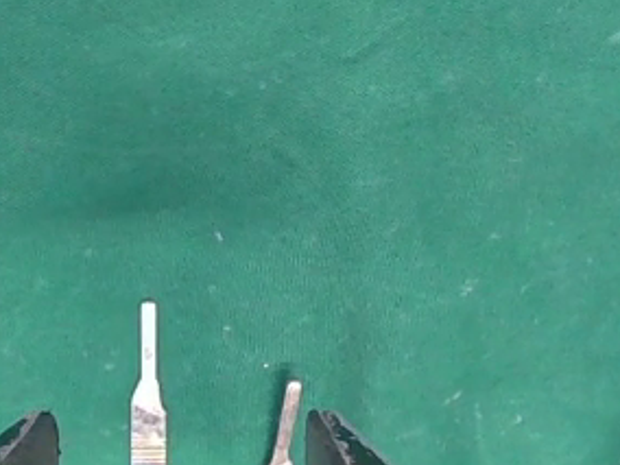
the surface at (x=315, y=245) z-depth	20.9 cm
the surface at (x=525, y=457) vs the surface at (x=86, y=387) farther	The surface at (x=525, y=457)
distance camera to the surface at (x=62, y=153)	18.8 cm
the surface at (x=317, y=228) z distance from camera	20.8 cm
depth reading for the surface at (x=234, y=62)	18.7 cm
